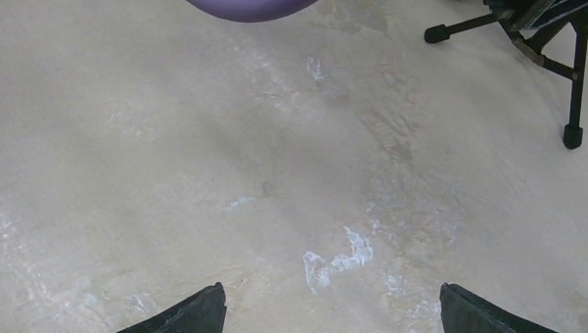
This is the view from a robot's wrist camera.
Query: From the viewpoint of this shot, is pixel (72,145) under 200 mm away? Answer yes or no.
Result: No.
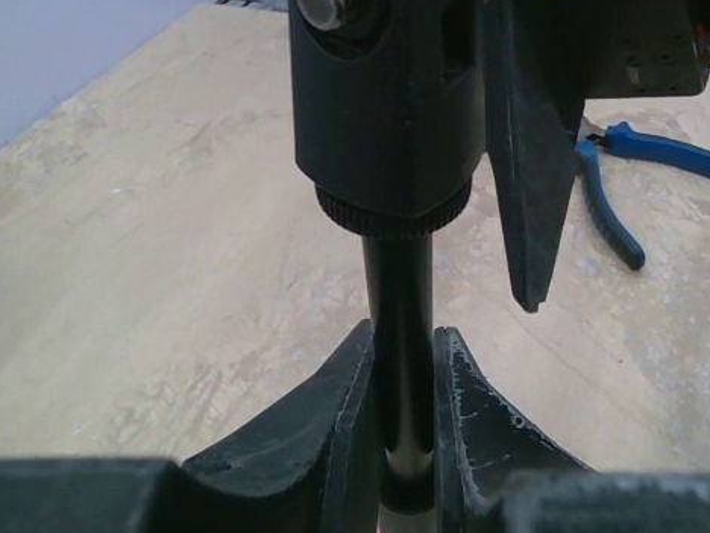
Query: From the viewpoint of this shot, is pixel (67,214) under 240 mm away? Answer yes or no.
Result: No.
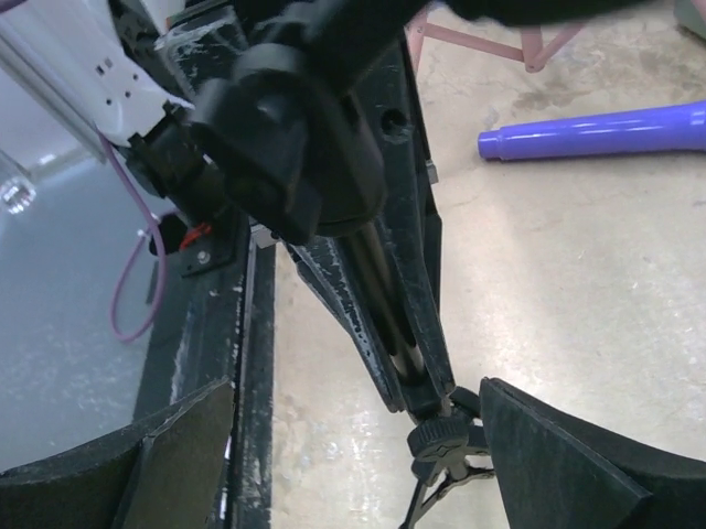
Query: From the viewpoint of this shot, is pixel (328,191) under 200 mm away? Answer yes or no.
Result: Yes.
